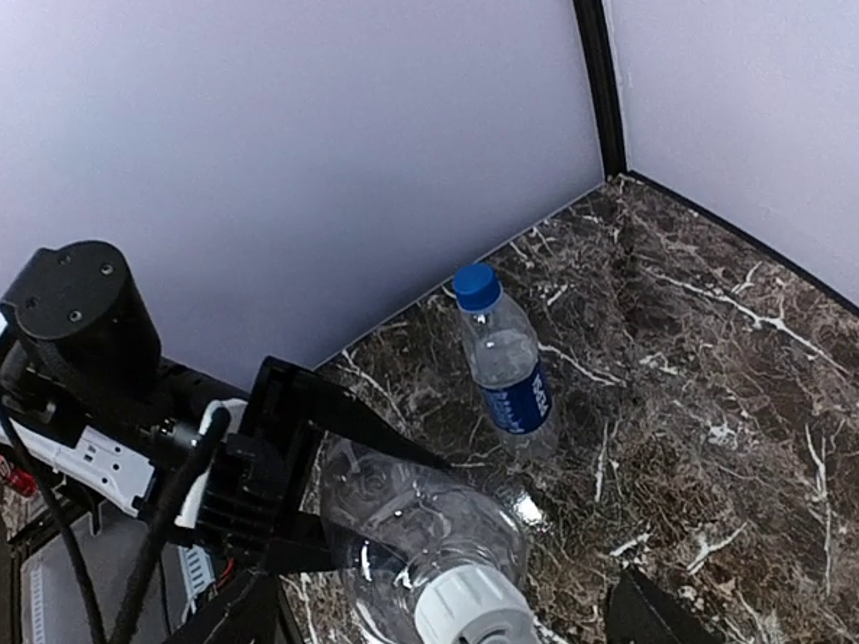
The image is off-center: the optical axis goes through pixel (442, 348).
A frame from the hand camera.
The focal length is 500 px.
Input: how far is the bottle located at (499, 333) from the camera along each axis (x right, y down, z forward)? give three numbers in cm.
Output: [4.0, -1.0, 34.4]
